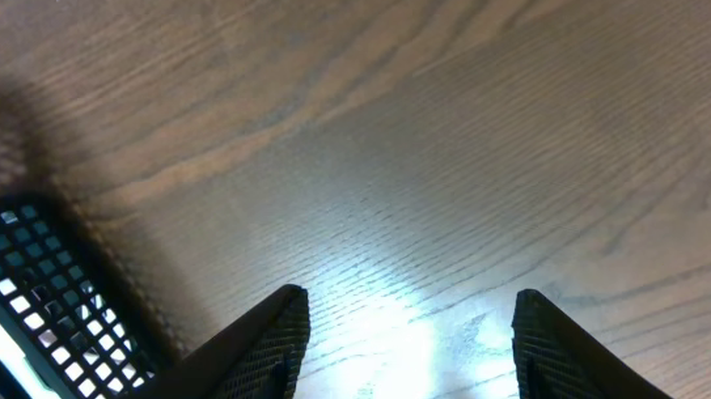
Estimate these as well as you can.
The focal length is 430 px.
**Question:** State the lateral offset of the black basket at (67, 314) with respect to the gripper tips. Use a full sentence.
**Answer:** The lateral offset of the black basket at (67, 314) from the gripper fingertips is 21.1 centimetres left.

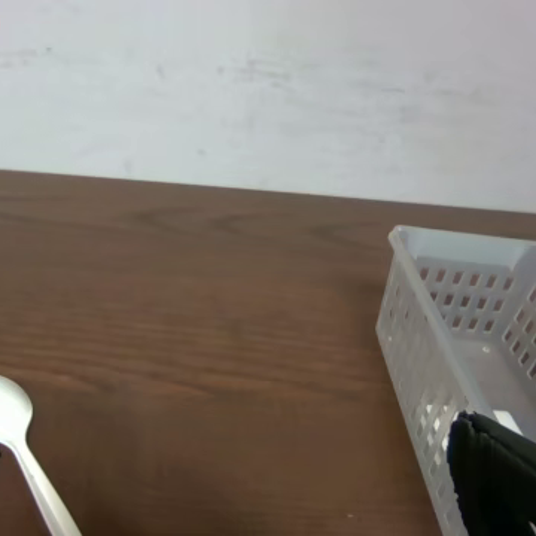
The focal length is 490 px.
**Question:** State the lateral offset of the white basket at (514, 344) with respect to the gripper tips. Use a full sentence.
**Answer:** The lateral offset of the white basket at (514, 344) from the gripper fingertips is 23.0 centimetres right.

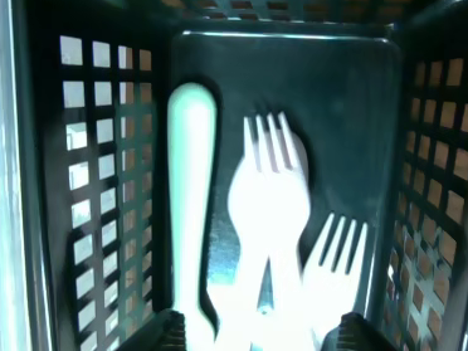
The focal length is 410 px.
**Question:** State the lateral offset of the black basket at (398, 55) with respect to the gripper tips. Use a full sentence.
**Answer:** The lateral offset of the black basket at (398, 55) from the gripper fingertips is 5.7 centimetres right.

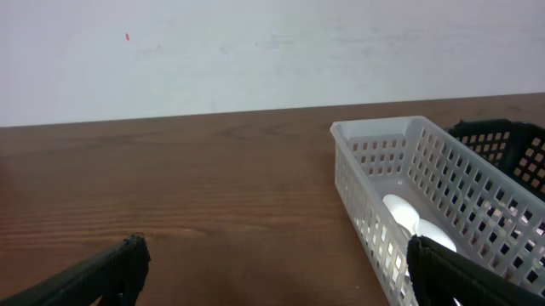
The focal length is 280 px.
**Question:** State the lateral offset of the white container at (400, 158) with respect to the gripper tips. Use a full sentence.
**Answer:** The lateral offset of the white container at (400, 158) from the gripper fingertips is 17.4 centimetres right.

